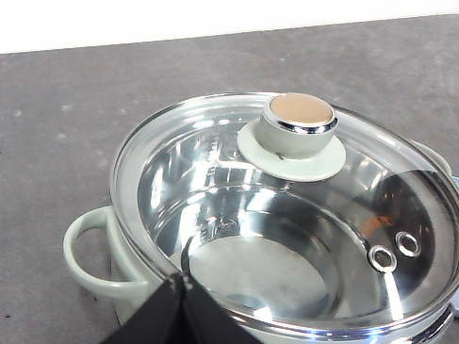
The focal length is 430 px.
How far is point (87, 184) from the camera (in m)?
0.490
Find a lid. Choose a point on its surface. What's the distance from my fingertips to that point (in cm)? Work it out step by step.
Where the fingertips would meet: pixel (180, 286), depth: about 13.3 cm
Lid: pixel (356, 247), depth: about 34.1 cm
Forward = object depth - fingertip depth = 34.1 - 13.3 = 20.8 cm
Right of the fingertips: about 14.0 cm
Down from the fingertips: about 1.0 cm
Total distance = sqrt(forward^2 + right^2 + down^2) = sqrt(20.8^2 + 14.0^2 + 1.0^2) = 25.1 cm
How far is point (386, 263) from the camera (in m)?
0.301
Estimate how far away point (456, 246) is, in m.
0.265
